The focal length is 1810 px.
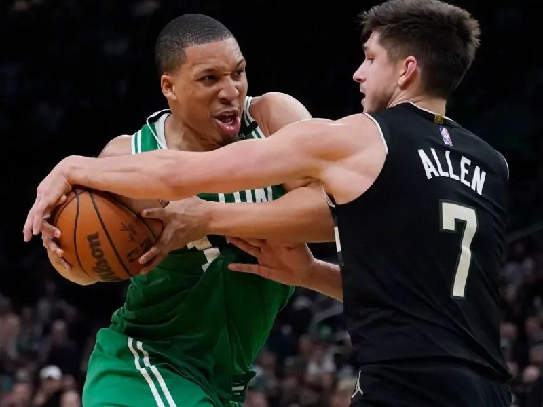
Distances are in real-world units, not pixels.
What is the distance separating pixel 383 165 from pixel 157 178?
928mm

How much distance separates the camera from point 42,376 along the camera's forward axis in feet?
56.1

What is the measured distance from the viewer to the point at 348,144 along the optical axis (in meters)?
5.88

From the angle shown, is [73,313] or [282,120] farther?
[73,313]

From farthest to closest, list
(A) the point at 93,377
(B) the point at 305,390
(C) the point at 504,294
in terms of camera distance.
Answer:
(C) the point at 504,294 → (B) the point at 305,390 → (A) the point at 93,377

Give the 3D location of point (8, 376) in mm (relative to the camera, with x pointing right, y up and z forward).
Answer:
(-2621, -1728, 18080)

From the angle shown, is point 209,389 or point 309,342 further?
point 309,342

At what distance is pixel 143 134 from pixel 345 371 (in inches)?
396

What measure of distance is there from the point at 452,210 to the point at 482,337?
421 millimetres

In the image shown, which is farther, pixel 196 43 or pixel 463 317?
pixel 196 43

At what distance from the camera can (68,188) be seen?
22.0 feet

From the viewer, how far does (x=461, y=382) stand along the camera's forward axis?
5.65 meters

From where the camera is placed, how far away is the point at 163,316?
24.4ft

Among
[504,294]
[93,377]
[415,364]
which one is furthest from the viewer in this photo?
[504,294]

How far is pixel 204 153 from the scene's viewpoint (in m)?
6.35

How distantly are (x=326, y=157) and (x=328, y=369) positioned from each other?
12.2 meters

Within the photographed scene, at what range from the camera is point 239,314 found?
750 centimetres

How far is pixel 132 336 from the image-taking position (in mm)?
7564

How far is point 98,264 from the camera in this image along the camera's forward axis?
6708 mm

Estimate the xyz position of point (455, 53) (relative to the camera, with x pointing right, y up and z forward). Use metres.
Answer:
(0.64, 0.52, 6.32)

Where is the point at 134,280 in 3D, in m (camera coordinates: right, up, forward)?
(-0.57, -0.32, 7.54)

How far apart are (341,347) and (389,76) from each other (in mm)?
13111

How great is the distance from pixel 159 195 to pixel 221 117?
1210 millimetres
